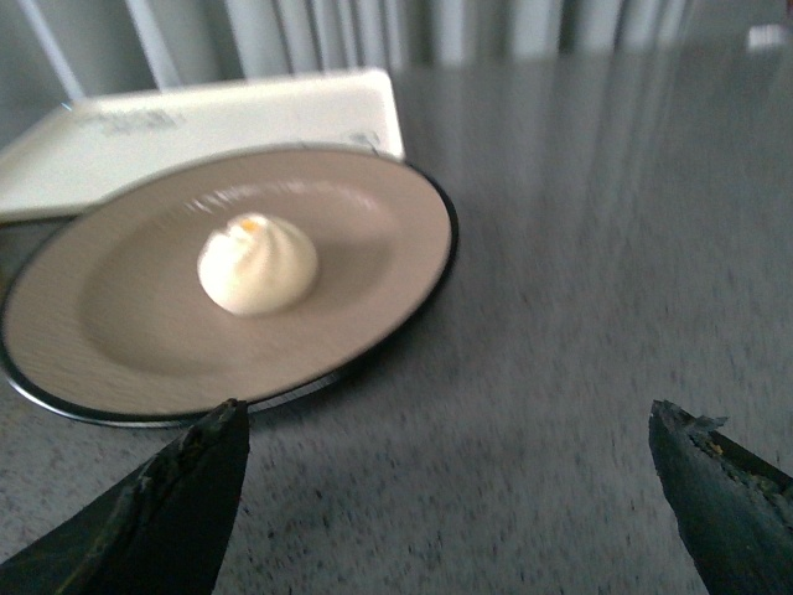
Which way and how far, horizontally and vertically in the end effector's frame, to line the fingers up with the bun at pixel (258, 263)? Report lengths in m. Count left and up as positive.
0.074, -0.030
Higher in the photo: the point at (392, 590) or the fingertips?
the fingertips
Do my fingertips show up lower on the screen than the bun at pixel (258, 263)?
yes
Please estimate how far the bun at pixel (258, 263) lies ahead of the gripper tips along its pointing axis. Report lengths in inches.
5.3
